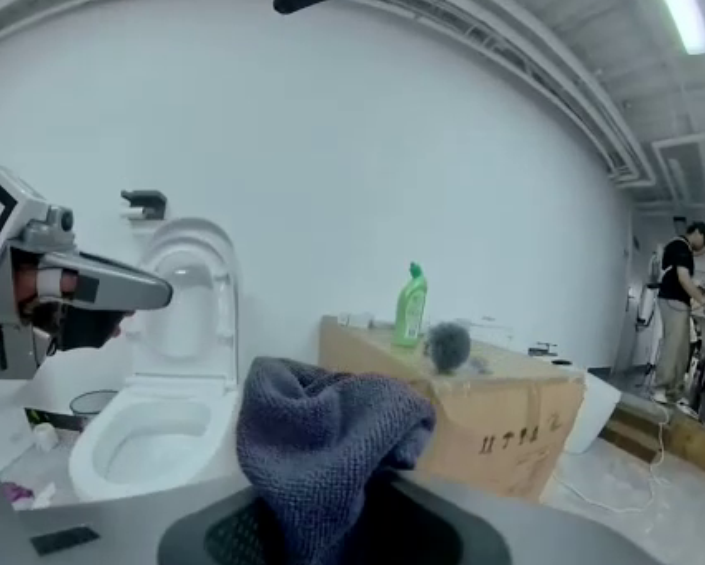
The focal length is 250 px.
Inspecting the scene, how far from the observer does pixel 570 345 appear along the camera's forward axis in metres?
1.70

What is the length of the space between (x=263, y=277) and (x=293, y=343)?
309mm

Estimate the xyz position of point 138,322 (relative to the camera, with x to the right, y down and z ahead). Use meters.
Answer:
(-0.642, 0.088, 0.599)

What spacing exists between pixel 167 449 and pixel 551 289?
227.9cm

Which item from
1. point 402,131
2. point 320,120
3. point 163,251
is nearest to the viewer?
point 163,251

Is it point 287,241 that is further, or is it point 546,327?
point 546,327

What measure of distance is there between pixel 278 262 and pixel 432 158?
0.94m

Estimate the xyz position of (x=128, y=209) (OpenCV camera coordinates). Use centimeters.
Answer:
(-84.7, -32.8, 77.2)

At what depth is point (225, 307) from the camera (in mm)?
715

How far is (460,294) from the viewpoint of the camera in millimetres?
1299

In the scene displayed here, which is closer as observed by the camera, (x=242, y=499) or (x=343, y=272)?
(x=242, y=499)

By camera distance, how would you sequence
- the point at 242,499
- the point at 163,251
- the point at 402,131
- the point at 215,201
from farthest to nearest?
the point at 402,131, the point at 215,201, the point at 163,251, the point at 242,499

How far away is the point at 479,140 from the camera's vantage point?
1.37m

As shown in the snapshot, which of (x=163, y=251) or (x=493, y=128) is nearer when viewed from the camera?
(x=163, y=251)

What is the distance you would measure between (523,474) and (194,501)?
0.65m

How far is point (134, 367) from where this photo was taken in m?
0.58

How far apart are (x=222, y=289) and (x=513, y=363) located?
0.83 metres

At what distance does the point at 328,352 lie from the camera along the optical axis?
34.65 inches

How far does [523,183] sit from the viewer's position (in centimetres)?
149.1

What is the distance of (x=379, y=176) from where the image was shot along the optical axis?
116.6 cm

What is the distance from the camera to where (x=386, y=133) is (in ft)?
3.89

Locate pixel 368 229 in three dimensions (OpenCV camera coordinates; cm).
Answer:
(7.1, -23.9, 114.2)

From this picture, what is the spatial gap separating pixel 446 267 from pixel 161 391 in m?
1.32
